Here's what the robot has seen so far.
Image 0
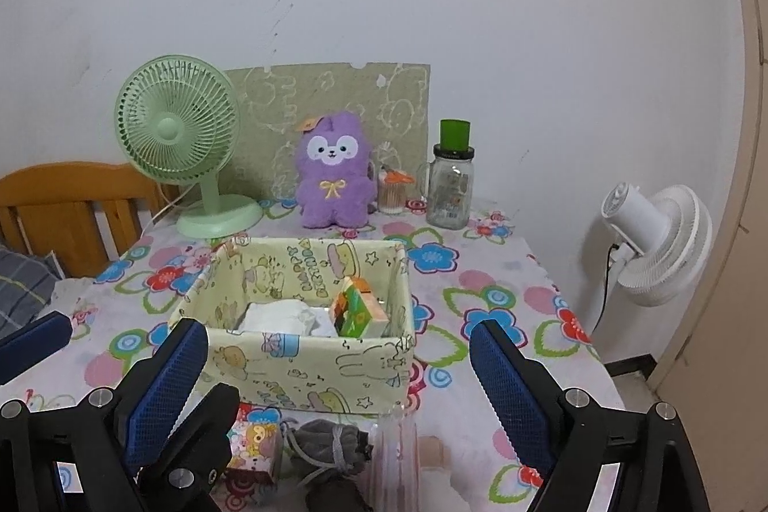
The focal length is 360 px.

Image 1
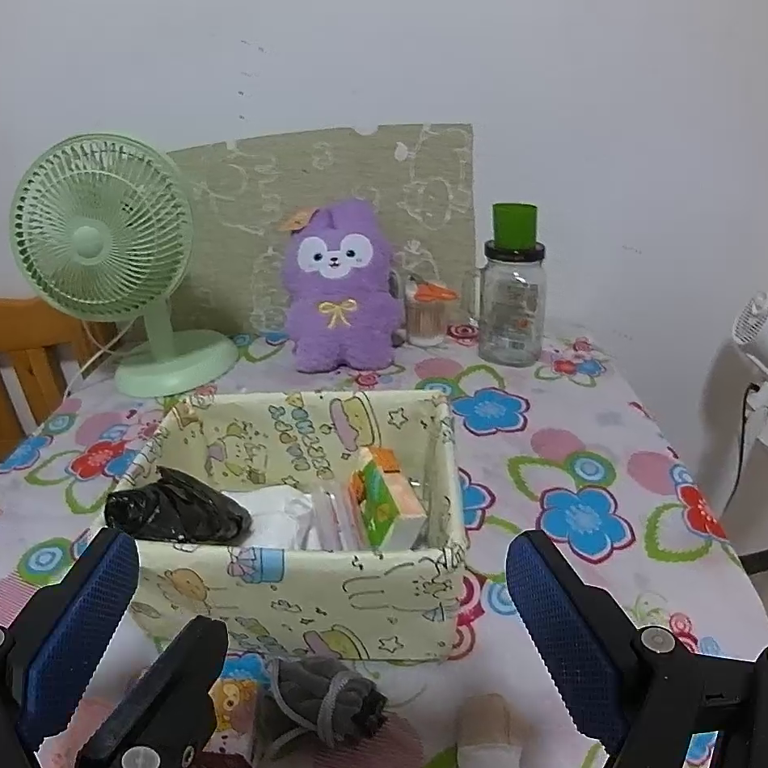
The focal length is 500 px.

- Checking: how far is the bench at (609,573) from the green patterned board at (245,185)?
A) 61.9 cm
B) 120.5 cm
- A
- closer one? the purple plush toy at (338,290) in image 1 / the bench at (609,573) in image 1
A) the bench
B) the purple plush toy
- A
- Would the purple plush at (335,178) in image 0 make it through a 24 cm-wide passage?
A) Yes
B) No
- A
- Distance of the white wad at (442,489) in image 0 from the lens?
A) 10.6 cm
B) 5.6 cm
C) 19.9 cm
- C
